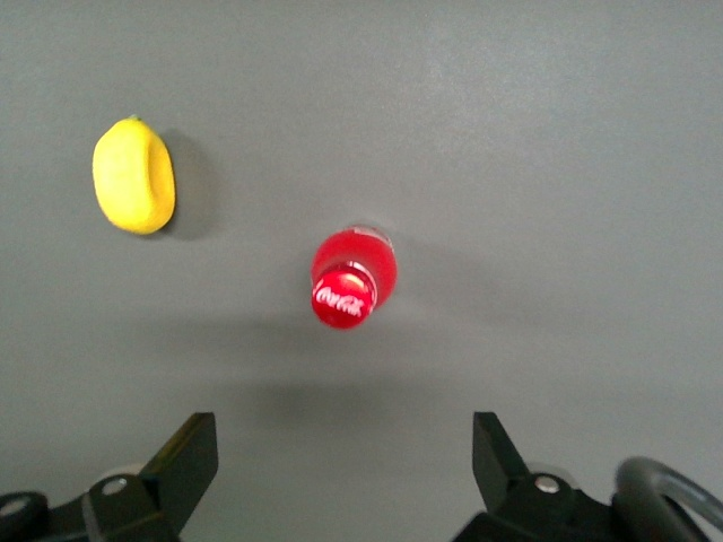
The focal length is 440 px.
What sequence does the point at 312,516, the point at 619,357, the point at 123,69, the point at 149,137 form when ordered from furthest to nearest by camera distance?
the point at 312,516
the point at 619,357
the point at 123,69
the point at 149,137

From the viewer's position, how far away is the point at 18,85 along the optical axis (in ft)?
1.133

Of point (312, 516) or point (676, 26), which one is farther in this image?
point (312, 516)

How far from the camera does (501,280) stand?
36.5 cm

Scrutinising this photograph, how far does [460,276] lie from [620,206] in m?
0.143

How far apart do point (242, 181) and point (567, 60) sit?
0.905 ft

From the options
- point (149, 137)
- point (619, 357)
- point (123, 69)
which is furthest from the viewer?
point (619, 357)

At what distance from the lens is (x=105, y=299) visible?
371mm

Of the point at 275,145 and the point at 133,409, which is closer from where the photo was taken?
the point at 275,145

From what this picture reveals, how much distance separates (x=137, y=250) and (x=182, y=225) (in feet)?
0.148

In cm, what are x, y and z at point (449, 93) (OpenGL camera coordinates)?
(6.5, 14.1, -34.3)

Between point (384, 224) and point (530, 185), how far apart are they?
12.3 centimetres

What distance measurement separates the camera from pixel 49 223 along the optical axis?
36.1cm

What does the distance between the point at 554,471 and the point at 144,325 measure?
1.264 ft

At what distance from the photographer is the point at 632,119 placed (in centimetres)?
34.5

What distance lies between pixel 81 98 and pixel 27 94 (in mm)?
43

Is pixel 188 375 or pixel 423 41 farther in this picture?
pixel 188 375

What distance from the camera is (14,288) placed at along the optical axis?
37.0cm

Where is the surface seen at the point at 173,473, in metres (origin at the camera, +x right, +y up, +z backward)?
(-0.050, -0.052, -0.111)

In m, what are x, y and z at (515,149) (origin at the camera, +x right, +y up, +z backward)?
(0.120, 0.098, -0.349)

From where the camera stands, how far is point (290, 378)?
1.245ft

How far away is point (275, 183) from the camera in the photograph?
1.164 ft

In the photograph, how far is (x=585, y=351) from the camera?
14.70 inches
